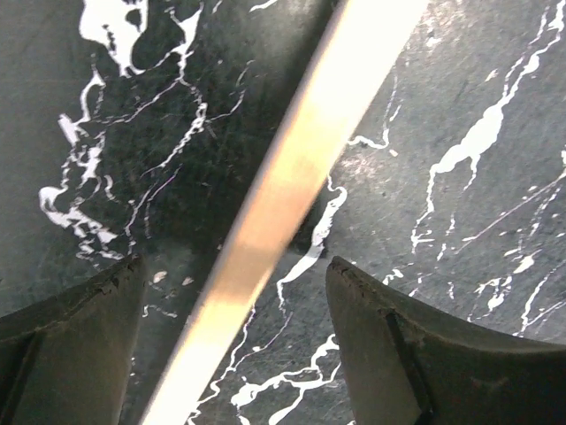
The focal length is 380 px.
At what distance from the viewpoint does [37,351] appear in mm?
65

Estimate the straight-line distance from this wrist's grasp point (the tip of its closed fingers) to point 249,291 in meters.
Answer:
0.01

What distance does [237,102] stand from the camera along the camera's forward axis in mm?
121

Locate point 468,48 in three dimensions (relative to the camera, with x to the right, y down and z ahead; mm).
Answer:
(56, -50, 122)

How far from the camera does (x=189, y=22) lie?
4.23 inches

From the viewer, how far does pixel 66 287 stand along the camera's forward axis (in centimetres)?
15.2

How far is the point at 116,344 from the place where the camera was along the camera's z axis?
10.9cm

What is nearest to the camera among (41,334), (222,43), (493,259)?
(41,334)

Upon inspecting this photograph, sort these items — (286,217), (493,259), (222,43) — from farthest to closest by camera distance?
(493,259) > (286,217) > (222,43)

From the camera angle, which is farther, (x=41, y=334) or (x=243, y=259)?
(x=243, y=259)

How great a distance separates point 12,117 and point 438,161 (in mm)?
145

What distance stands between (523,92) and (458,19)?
0.114ft

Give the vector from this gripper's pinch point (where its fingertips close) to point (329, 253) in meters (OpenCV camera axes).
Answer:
(0.037, -0.002, 0.010)

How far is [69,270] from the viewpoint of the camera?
0.15m

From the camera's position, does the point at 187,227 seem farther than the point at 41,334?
Yes

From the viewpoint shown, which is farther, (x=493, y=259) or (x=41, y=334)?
(x=493, y=259)

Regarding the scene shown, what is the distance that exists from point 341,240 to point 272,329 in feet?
0.19

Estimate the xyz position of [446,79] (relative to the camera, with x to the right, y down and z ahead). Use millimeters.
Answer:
(51, -42, 126)

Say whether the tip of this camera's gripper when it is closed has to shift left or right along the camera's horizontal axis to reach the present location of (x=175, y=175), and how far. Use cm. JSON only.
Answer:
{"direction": "left", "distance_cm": 1.9}

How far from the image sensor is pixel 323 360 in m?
0.19

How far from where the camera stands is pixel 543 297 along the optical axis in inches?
7.28

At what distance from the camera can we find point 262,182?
0.13m

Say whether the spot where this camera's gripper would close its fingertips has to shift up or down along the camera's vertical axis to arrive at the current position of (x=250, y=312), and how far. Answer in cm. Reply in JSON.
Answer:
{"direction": "down", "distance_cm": 2.6}

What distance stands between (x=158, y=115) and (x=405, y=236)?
10.4 centimetres

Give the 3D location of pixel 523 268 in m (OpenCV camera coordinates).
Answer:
(0.102, 0.024, 0.174)

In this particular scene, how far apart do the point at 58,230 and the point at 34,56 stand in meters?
0.06

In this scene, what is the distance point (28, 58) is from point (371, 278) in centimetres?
12.3
